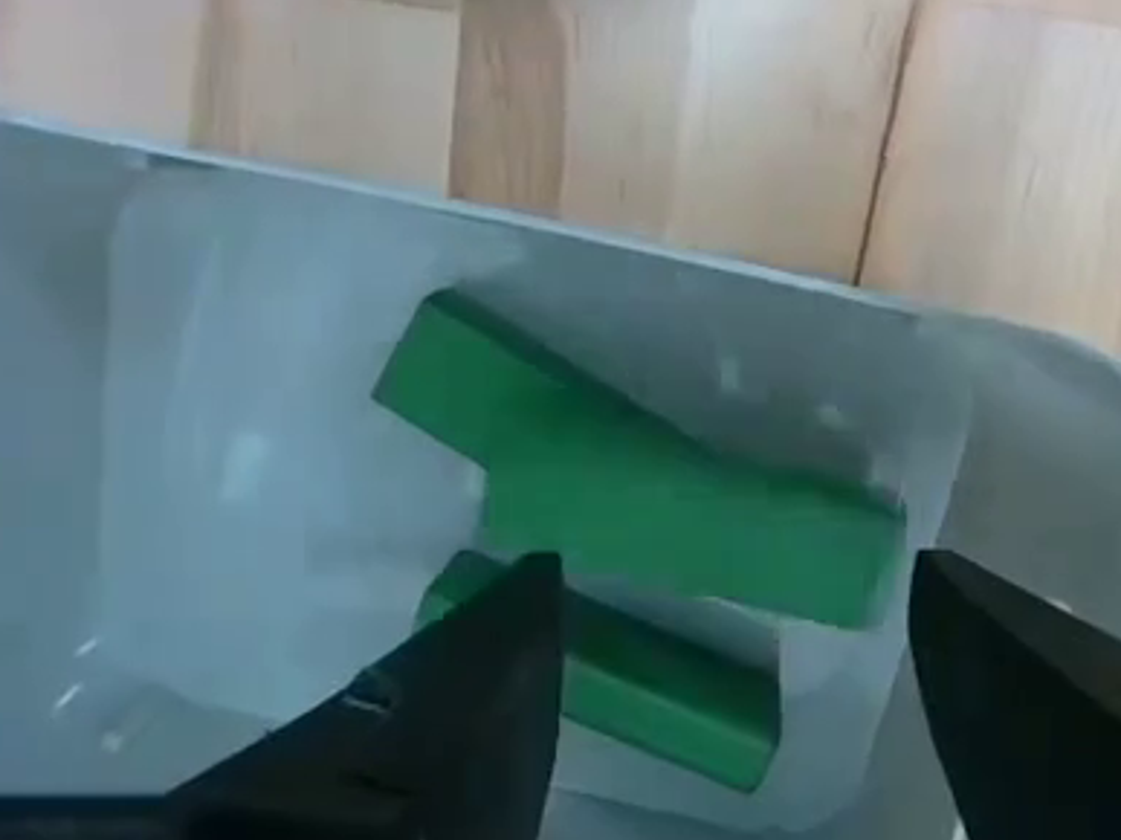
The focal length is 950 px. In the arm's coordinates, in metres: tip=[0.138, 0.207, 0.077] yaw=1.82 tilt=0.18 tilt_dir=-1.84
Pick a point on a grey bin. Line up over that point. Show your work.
Grey bin: at (39, 215)
Going straight down, the gripper lands at: (789, 421)
Error right in the image ≈ -0.135 m
Error up in the image ≈ 0.041 m
Image right, in the arm's axes = (cos(yaw), sin(yaw)) = (cos(1.82), sin(1.82)) = (-0.247, 0.969)
Image up, in the arm's axes = (-sin(yaw), cos(yaw)) = (-0.969, -0.247)
Move = error right × image right + error up × image up = -0.135 × (-0.247, 0.969) + 0.041 × (-0.969, -0.247) = (-0.006, -0.141) m
Target = tip + move = (0.138, 0.207) + (-0.006, -0.141) = (0.132, 0.066) m
Length of the move = √((-0.006)² + (-0.141)²) = 0.141 m
Lined up to begin with (within 0.02 m)? 0.141 ≥ 0.02, so no
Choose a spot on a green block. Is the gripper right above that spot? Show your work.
Green block: at (630, 517)
Going straight down, the gripper lands at: (789, 421)
Error right in the image ≈ -0.026 m
Error up in the image ≈ -0.010 m
Image right, in the arm's axes = (cos(yaw), sin(yaw)) = (cos(1.82), sin(1.82)) = (-0.247, 0.969)
Image up, in the arm's axes = (-sin(yaw), cos(yaw)) = (-0.969, -0.247)
Move = error right × image right + error up × image up = -0.026 × (-0.247, 0.969) + (-0.010) × (-0.969, -0.247) = (0.016, -0.023) m
Target = tip + move = (0.138, 0.207) + (0.016, -0.023) = (0.154, 0.184) m
Length of the move = √(0.016² + (-0.023)²) = 0.028 m
Lined up (within 0.02 m)? 0.028 ≥ 0.02, so no
